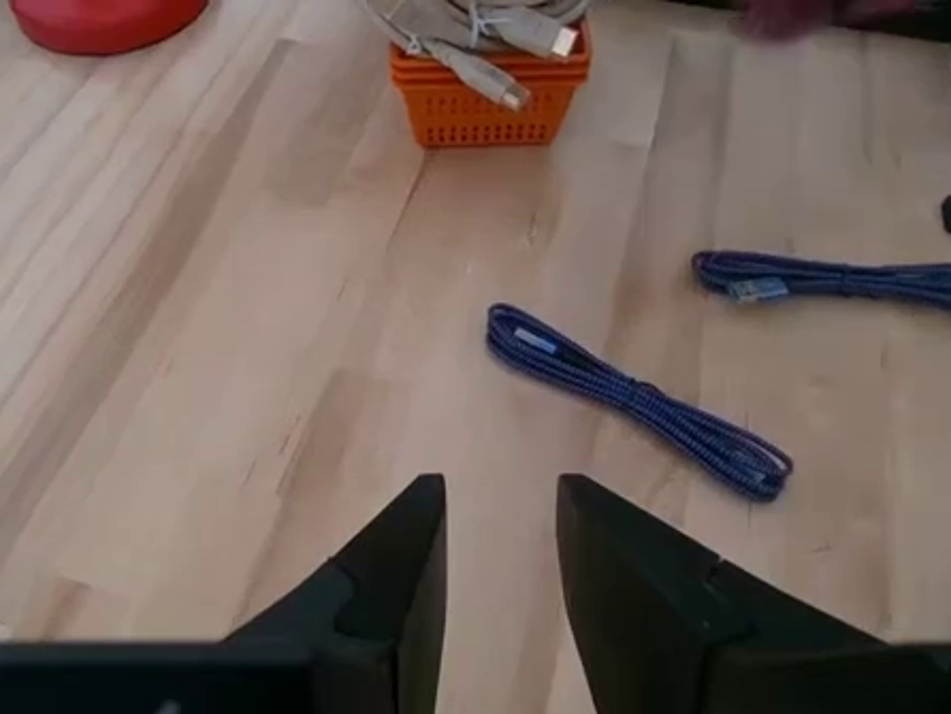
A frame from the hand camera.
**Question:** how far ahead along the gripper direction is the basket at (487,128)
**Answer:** 36.3 centimeters

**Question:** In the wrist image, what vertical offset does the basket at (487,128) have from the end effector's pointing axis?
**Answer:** 6.2 centimeters up

